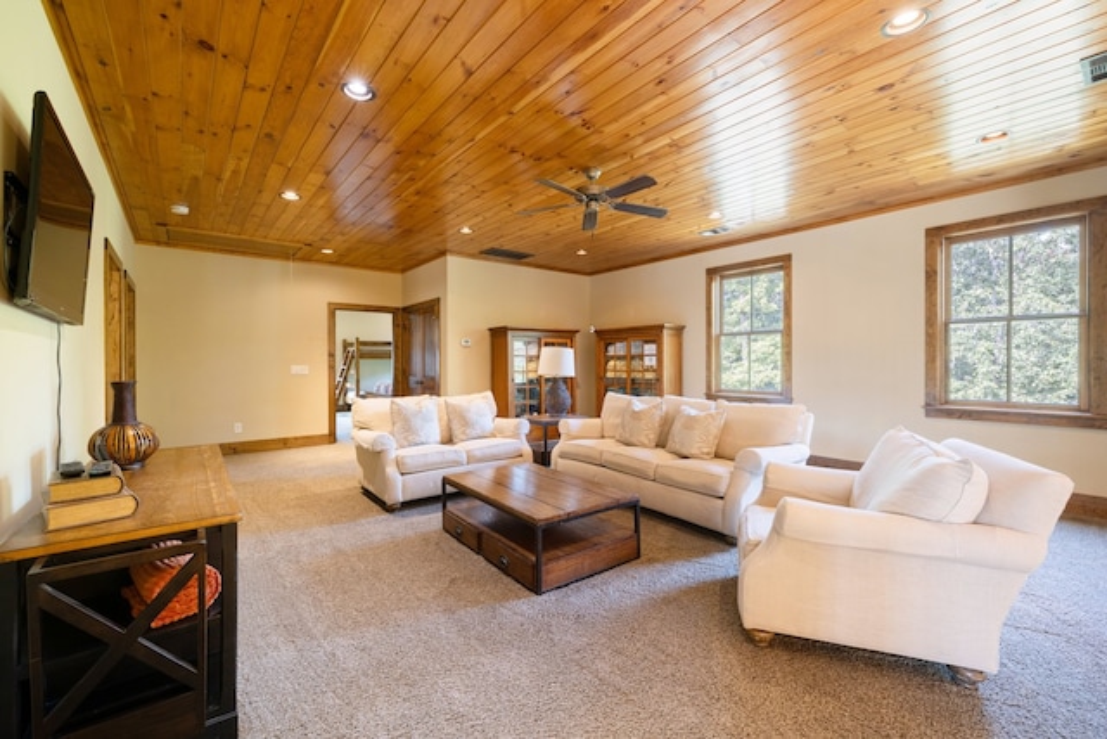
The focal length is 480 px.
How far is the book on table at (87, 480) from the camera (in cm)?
140.4
